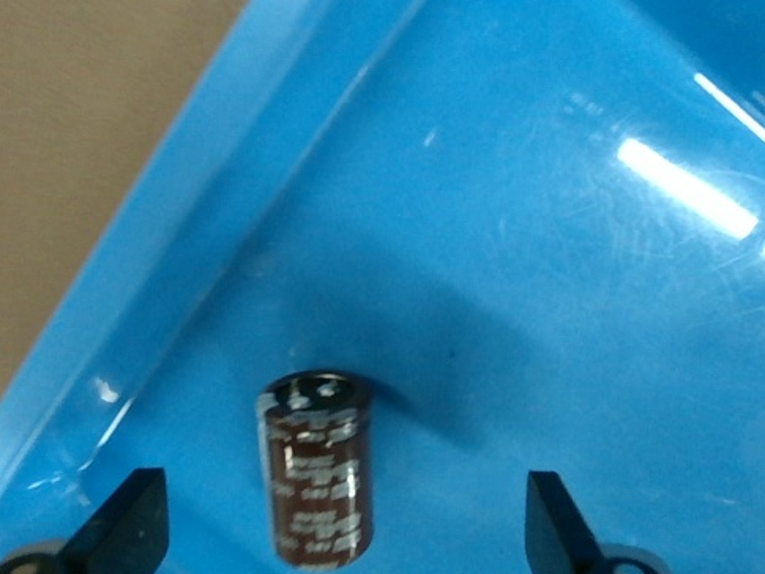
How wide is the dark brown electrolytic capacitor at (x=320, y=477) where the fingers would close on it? 2.7 centimeters
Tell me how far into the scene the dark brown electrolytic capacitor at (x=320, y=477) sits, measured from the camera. 14.9 centimeters
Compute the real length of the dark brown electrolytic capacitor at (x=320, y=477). 5.1 centimeters
